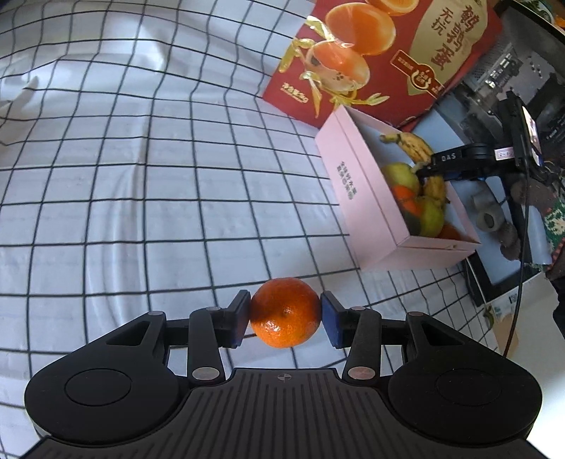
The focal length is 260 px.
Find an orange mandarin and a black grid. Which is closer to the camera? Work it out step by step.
Orange mandarin: pixel (284, 312), depth ≈ 12.7 cm
Black grid: pixel (141, 159), depth ≈ 20.9 cm
Comparison: 12.7 < 20.9
Closer: orange mandarin
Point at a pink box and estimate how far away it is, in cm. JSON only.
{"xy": [357, 184], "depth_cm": 26.6}
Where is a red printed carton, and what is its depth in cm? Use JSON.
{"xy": [388, 53], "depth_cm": 26.1}
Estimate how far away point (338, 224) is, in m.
0.28
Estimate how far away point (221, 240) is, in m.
0.20
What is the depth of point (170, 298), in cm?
16.3
